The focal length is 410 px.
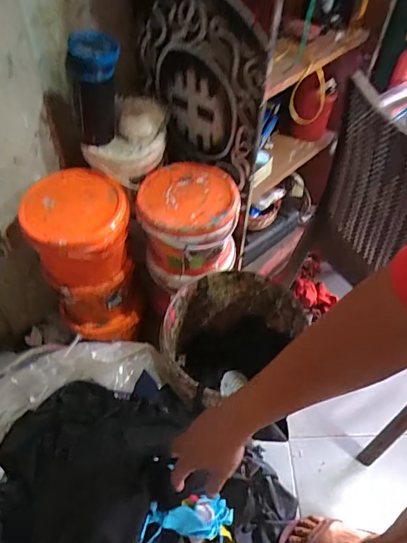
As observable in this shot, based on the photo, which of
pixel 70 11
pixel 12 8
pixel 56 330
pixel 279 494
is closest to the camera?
pixel 12 8

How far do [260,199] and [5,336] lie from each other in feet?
2.748

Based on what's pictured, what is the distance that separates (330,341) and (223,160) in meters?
0.679

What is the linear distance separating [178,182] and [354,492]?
866mm

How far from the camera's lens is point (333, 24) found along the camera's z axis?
3.116ft

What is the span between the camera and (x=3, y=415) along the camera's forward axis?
758 mm

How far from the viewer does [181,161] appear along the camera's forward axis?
95.6cm

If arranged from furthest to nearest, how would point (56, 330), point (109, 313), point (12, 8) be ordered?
1. point (56, 330)
2. point (109, 313)
3. point (12, 8)

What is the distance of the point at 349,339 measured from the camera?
1.163 feet

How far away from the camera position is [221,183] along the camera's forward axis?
903mm

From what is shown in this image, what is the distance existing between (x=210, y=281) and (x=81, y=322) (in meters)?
0.367

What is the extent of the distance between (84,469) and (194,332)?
0.441 m

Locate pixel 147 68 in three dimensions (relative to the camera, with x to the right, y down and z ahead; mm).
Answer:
(-138, -495, 1009)

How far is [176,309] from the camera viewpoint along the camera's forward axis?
36.58 inches

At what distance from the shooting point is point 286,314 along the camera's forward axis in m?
0.941

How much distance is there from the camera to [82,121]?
0.836 m

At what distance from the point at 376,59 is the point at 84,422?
108.2 cm

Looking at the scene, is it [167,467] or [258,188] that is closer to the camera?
[167,467]

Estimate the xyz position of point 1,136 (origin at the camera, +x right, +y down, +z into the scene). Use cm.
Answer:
(-40.7, -27.2, 82.9)

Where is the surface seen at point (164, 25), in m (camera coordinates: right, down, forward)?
(-0.084, -0.529, 0.887)

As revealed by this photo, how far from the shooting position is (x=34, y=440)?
28.19 inches

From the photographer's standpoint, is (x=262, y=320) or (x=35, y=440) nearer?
(x=35, y=440)

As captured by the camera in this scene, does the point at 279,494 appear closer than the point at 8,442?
No
